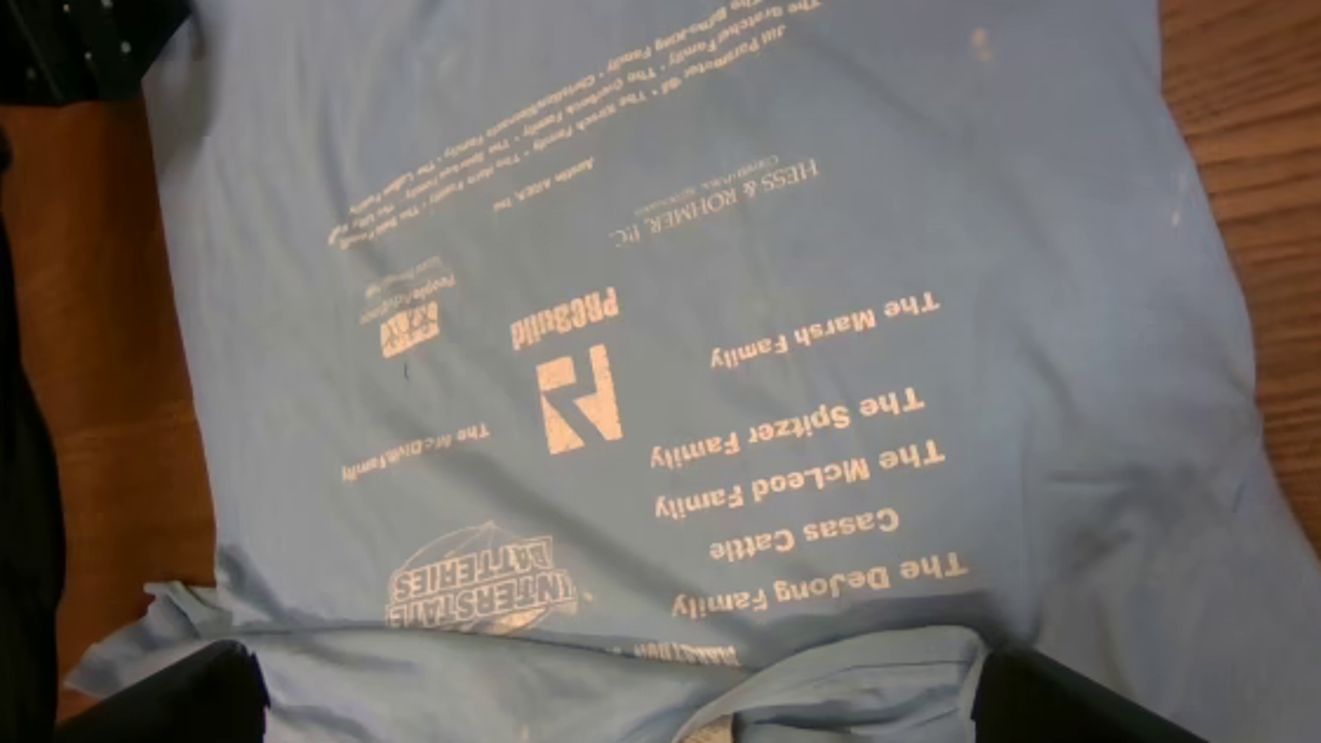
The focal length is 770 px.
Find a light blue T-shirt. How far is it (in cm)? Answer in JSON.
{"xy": [711, 311], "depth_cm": 30.6}
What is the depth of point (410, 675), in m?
0.374
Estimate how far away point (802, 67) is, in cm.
28.8
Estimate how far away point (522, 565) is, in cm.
34.7
